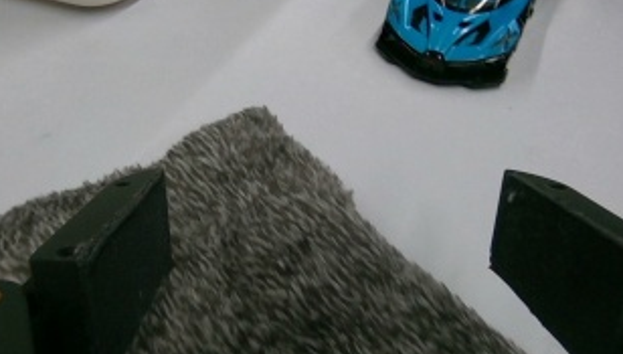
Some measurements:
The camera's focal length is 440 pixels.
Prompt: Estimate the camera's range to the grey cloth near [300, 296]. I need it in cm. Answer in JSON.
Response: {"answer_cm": 13.1}

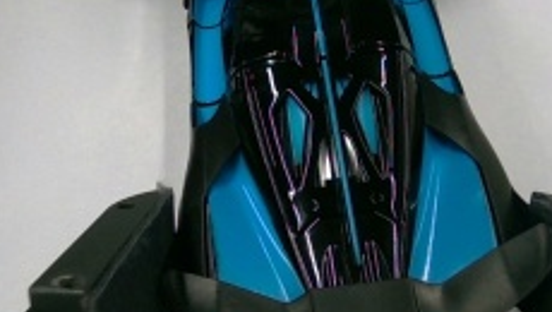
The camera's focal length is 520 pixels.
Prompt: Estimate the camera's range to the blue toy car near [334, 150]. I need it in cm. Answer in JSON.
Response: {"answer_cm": 8.9}

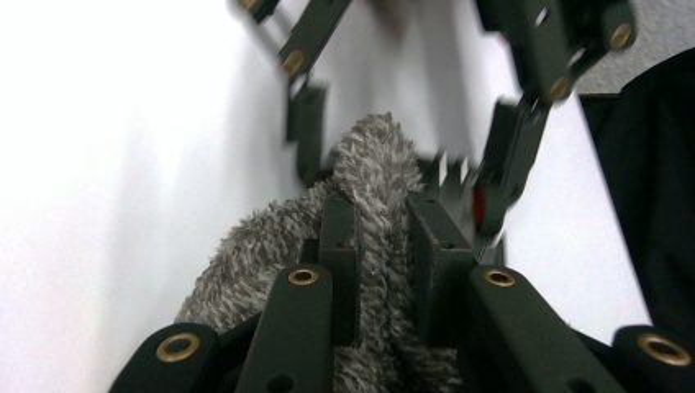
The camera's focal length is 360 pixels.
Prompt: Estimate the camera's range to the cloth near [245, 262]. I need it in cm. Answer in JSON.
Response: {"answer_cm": 9.0}

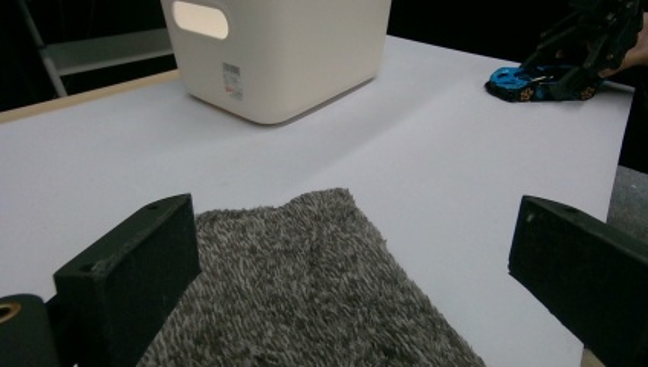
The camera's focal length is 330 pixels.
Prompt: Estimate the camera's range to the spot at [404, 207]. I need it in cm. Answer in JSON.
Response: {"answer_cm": 26.2}

